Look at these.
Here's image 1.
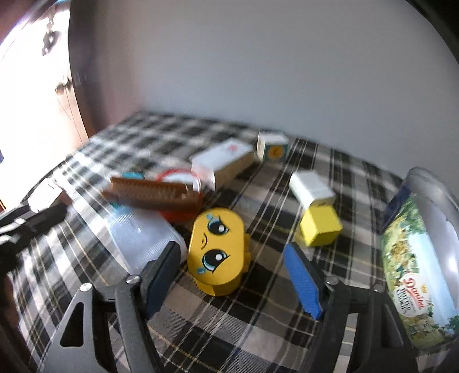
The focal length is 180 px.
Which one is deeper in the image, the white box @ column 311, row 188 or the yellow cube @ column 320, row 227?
white box
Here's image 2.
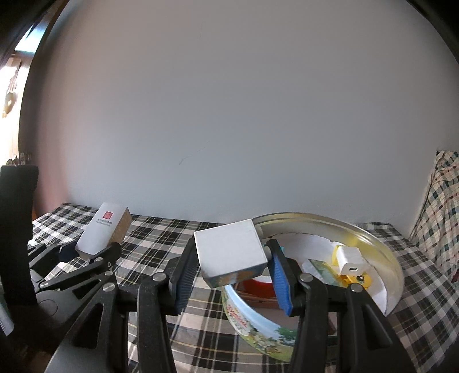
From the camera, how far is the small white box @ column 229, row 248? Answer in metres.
0.097
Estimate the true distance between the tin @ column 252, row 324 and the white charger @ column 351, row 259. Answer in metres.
0.160
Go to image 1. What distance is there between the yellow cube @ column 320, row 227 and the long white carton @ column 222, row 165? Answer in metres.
0.119
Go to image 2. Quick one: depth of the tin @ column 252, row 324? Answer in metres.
0.123
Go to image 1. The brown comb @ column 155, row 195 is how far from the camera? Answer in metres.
0.139
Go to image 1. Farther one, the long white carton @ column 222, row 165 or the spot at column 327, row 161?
spot at column 327, row 161
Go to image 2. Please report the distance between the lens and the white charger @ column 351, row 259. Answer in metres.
0.187
